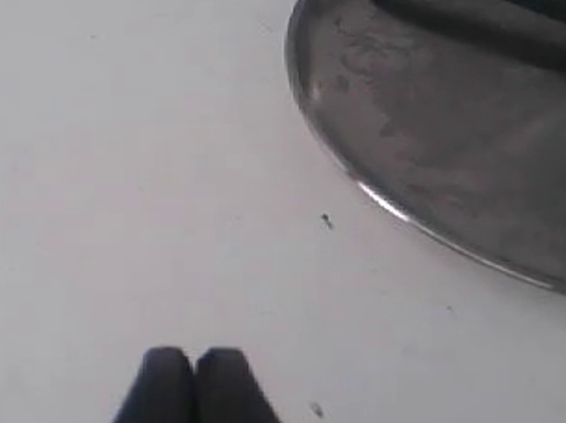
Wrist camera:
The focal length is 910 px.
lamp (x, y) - no lamp in this image
